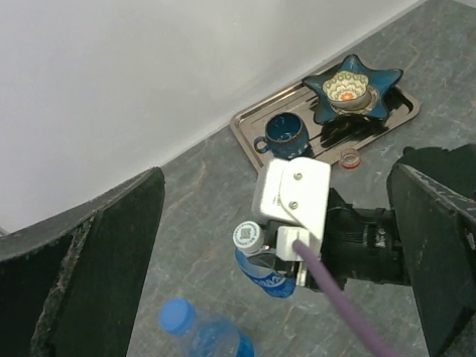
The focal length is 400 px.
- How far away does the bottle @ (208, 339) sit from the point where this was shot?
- 41.8 cm
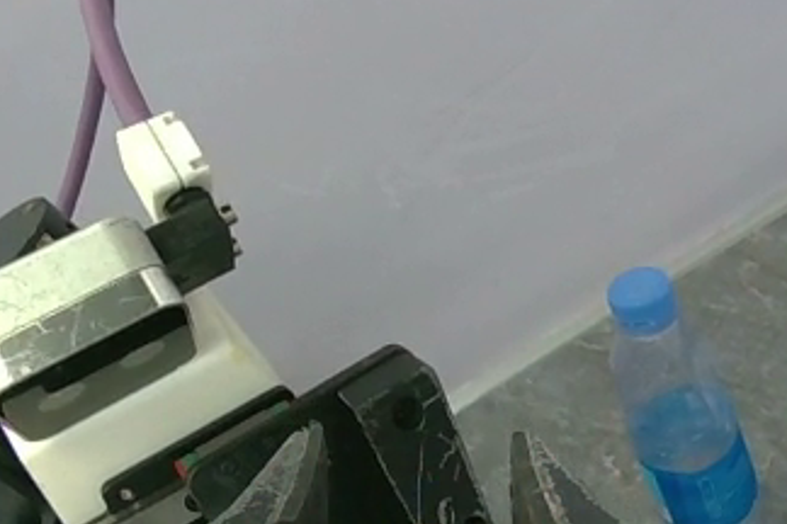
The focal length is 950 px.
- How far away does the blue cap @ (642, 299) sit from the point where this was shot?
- 47.0 cm
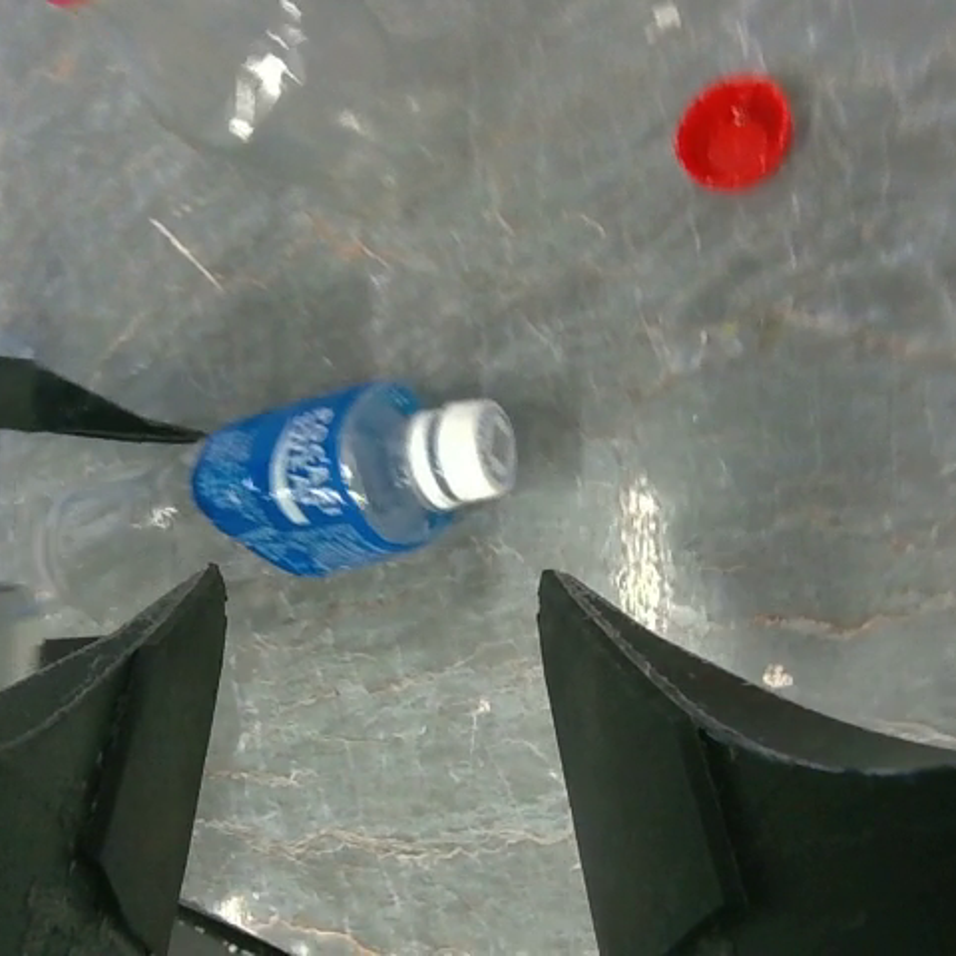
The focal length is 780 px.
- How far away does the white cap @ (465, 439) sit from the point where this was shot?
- 22.5 cm
